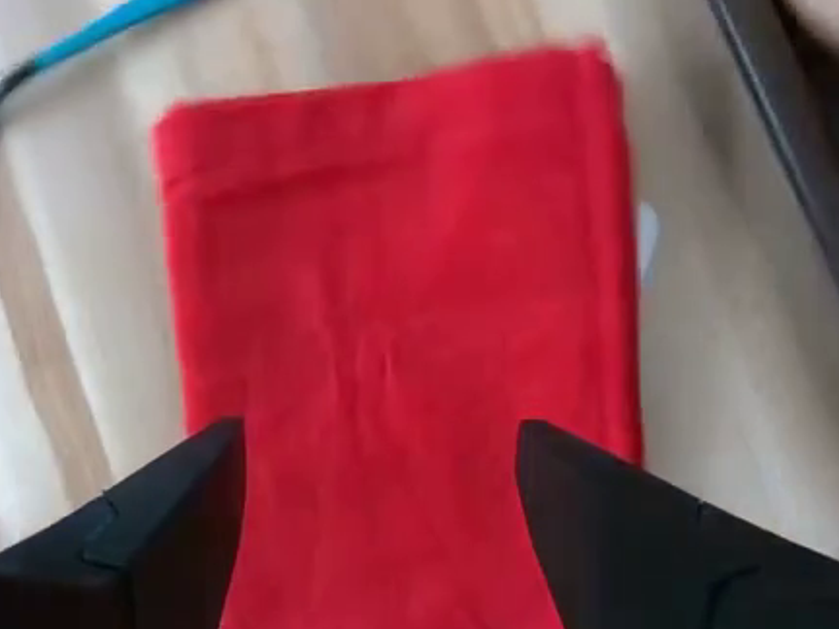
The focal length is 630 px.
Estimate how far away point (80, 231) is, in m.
0.189
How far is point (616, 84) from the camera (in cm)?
14.5
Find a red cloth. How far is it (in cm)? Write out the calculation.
Pixel: (401, 249)
Opposite edges: (188, 403), (634, 360)
Span in pixels = √((634 - 188)² + (403 - 360)²) = 448 px
Actual span ≈ 11.5 cm
Depth = focal length · actual span / span in pixels = 630 · 11.5 / 448 = 16.2 cm
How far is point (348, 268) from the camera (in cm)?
16.3
